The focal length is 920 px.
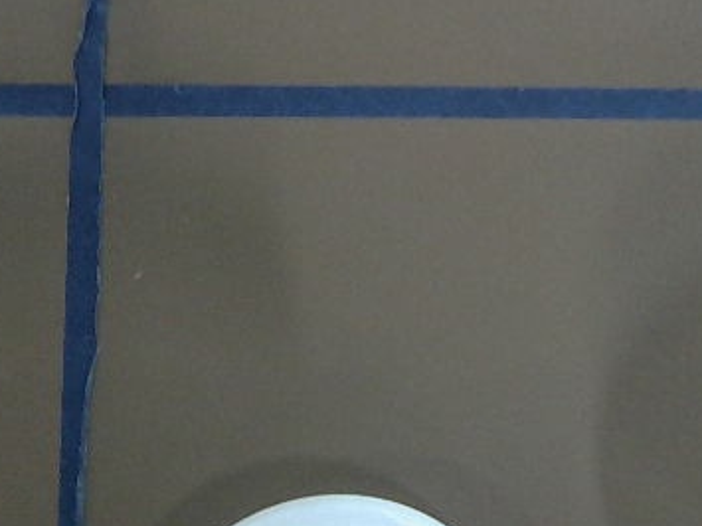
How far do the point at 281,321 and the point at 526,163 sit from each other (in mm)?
85

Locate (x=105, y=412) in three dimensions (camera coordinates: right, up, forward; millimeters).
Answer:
(-69, -42, 266)

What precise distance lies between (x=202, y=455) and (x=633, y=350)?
5.02 inches

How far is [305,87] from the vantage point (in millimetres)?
268

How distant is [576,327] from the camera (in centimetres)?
26.8

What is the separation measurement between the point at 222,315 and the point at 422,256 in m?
0.06

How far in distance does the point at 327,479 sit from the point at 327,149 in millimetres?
94

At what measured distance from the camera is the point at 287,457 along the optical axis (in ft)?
0.87

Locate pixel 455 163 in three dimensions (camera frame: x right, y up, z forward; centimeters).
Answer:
(3.1, 2.9, 26.8)

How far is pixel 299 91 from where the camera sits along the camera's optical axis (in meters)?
0.27

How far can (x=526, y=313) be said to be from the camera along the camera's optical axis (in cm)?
26.8

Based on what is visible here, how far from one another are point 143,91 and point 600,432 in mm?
165

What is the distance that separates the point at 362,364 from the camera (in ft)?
0.88

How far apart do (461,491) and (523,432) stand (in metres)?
0.02

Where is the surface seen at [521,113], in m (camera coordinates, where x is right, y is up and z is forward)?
(0.050, 0.044, 0.268)

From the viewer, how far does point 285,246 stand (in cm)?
26.7

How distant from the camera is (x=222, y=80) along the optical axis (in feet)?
0.88

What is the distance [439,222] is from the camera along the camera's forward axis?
0.27 metres
